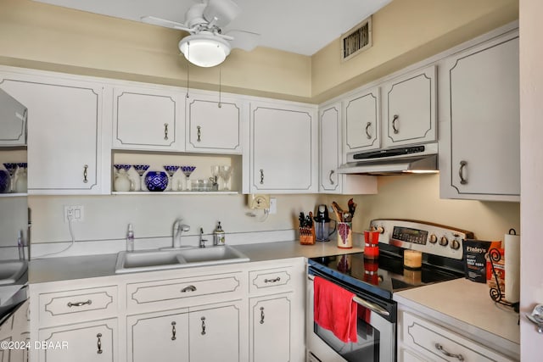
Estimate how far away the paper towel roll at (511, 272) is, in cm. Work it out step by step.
Endpoints: (511, 233), (511, 302)
Physical size ≈ 27.8 cm
Size in the image = 302 - 233 = 69 px
Focal length ≈ 310 px
Distance from the camera = focal length * physical size / size in the image = 310 * 27.8 / 69 = 124.9 cm
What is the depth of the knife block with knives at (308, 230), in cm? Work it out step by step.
Endpoints: (309, 211), (311, 245)
Physical size ≈ 28.5 cm
Size in the image = sqrt((311 - 309)^2 + (245 - 211)^2) = 34 px
Distance from the camera = focal length * physical size / size in the image = 310 * 28.5 / 34 = 259.9 cm
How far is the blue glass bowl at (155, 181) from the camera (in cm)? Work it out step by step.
Endpoints: (144, 181), (168, 181)
Physical size ≈ 17.7 cm
Size in the image = 168 - 144 = 24 px
Distance from the camera = focal length * physical size / size in the image = 310 * 17.7 / 24 = 228.6 cm
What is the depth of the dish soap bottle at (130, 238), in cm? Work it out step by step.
Endpoints: (130, 223), (130, 251)
Physical size ≈ 21.1 cm
Size in the image = 251 - 223 = 28 px
Distance from the camera = focal length * physical size / size in the image = 310 * 21.1 / 28 = 233.6 cm
